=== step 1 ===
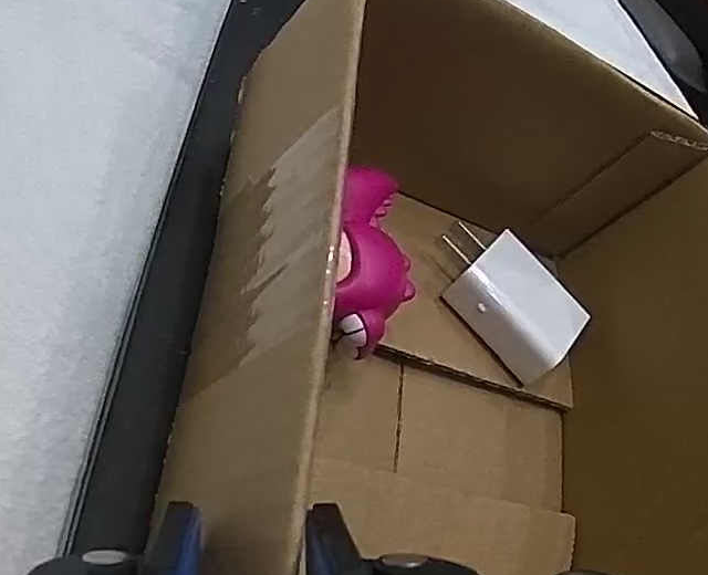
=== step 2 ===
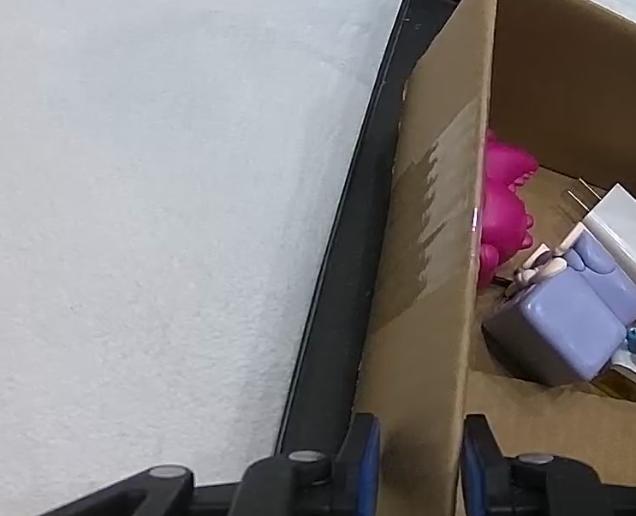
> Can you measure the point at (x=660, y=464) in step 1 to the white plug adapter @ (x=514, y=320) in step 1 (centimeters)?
7.1
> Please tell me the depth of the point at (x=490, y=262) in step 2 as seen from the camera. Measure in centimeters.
22.4
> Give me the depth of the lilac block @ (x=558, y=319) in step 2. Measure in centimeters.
20.9
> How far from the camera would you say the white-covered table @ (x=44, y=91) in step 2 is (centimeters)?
26.9
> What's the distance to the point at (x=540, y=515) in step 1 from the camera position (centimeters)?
27.0
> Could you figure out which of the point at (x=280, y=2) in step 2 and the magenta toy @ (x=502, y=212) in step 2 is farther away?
point at (x=280, y=2) in step 2
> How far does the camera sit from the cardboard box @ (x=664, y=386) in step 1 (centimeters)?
26.4
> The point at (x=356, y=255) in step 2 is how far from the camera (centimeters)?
25.1
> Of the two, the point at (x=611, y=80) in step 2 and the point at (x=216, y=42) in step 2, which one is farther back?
point at (x=216, y=42) in step 2
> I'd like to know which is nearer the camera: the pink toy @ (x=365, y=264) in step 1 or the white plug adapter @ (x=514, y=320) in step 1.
pink toy
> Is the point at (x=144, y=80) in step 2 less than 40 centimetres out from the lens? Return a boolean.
true
